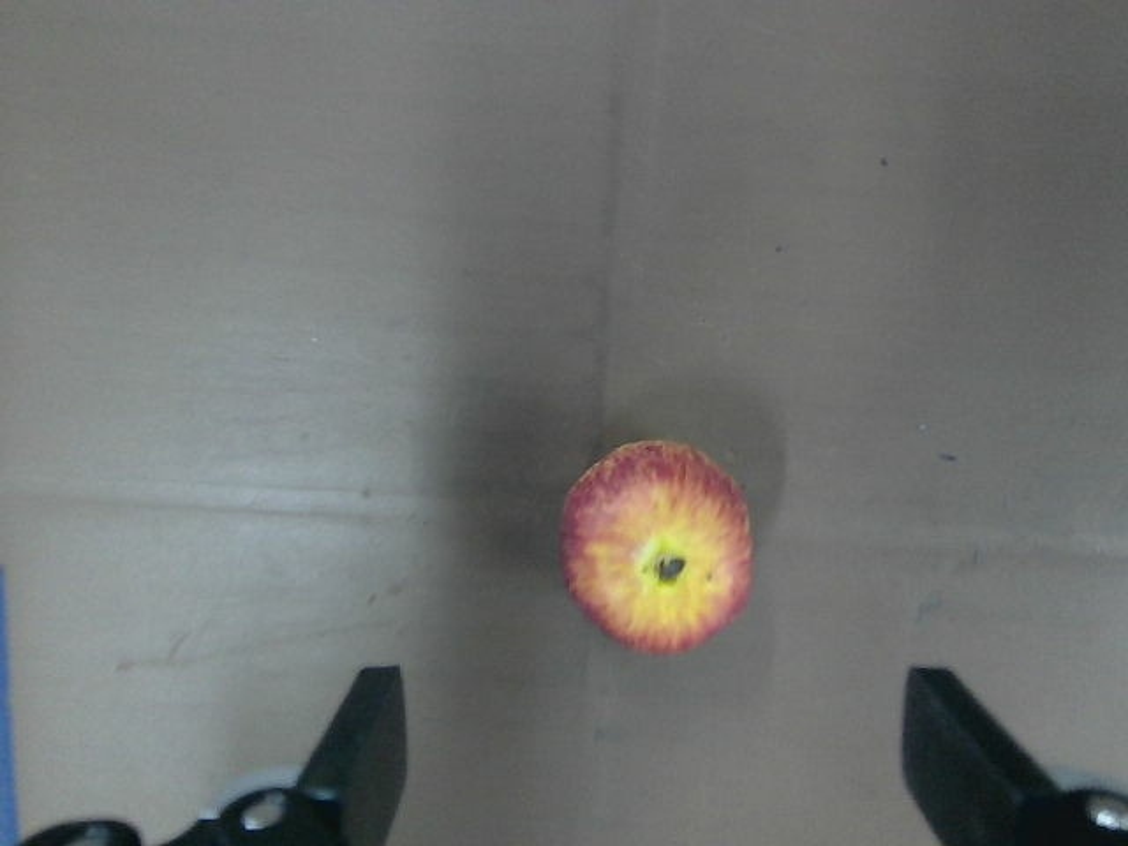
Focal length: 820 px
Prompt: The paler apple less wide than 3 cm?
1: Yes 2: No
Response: 2

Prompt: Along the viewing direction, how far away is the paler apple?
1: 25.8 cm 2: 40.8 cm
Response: 1

